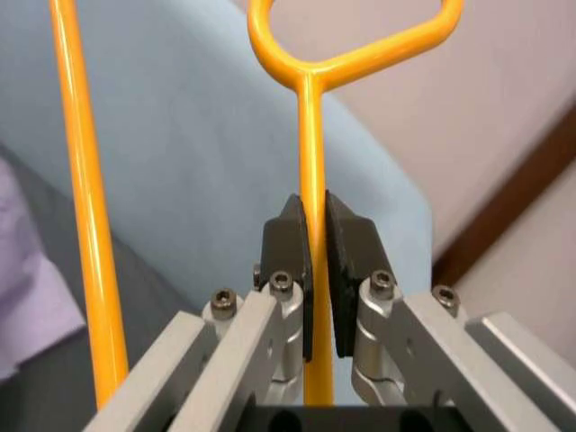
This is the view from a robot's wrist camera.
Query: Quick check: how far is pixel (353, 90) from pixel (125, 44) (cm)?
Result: My estimate is 39.1 cm.
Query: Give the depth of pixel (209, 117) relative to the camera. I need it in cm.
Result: Its depth is about 47.6 cm.
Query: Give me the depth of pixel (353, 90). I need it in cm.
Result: I'd say 52.9 cm.
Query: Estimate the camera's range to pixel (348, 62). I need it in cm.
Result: Roughly 13.1 cm from the viewpoint.
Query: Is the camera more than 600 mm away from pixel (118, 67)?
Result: no
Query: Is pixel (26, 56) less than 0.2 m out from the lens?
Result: no
